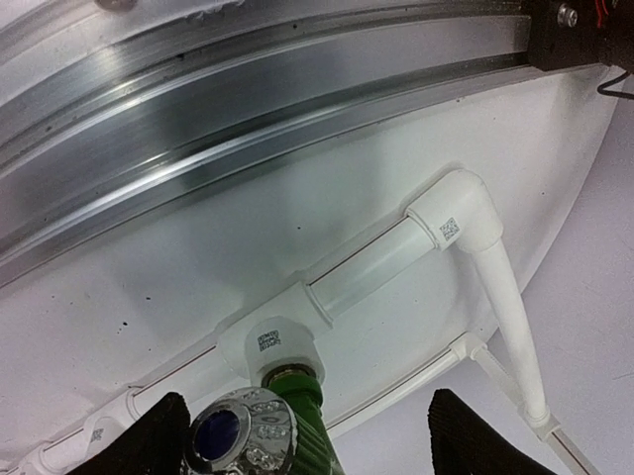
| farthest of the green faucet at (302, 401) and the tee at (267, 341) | The tee |
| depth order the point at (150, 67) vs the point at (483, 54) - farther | The point at (483, 54) |
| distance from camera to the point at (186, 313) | 18.1 centimetres |
